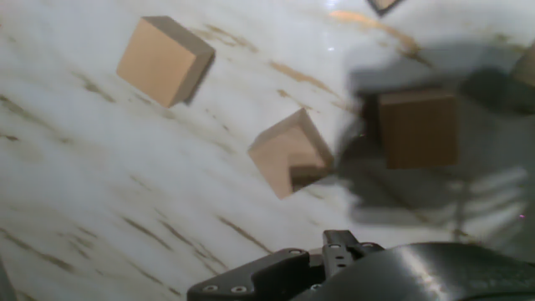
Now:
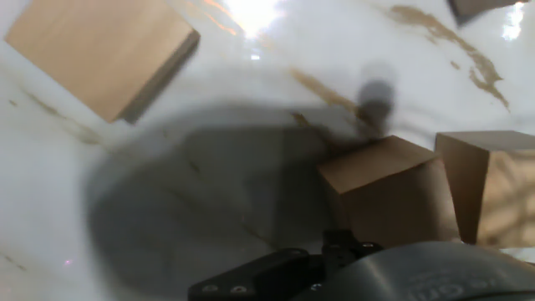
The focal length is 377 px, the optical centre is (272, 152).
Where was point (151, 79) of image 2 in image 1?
[182, 82]
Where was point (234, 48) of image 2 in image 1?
[236, 52]
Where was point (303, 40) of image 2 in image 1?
[276, 41]
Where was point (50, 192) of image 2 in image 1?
[153, 145]
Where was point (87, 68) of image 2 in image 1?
[152, 81]
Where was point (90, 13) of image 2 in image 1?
[149, 54]
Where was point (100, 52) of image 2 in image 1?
[156, 72]
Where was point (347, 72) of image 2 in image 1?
[308, 57]
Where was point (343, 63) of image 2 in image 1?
[304, 52]
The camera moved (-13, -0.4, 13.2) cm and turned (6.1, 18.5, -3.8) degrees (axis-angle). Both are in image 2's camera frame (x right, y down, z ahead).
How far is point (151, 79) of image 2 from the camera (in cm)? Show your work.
Match in image 1: (182, 82)
Lens distortion: small
Without the rotation = (182, 82) rotated by (-6.1, -18.5, 3.8) degrees = (44, 105)
Parallax in x = 44 - 151 = -107 px
Pixels from centre = 44 - 272 = -228 px
Depth = (focal length * move right - pixels from centre * move ahead) / parallax = (377 * (-13) - (-228) * 13.2) / (-107) = (-4901 - (-3009.6)) / (-107) = -1891.4 / (-107) = 17.7 cm
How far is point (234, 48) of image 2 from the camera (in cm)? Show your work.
Match in image 1: (236, 52)
Lens distortion: small
Without the rotation = (236, 52) rotated by (-6.1, -18.5, 3.8) degrees = (113, 81)
Parallax in x = 113 - 234 = -121 px
Pixels from centre = 113 - 272 = -159 px
Depth = (focal length * move right - pixels from centre * move ahead) / parallax = (377 * (-13) - (-159) * 13.2) / (-121) = (-4901 - (-2098.8)) / (-121) = -2802.2 / (-121) = 23.2 cm
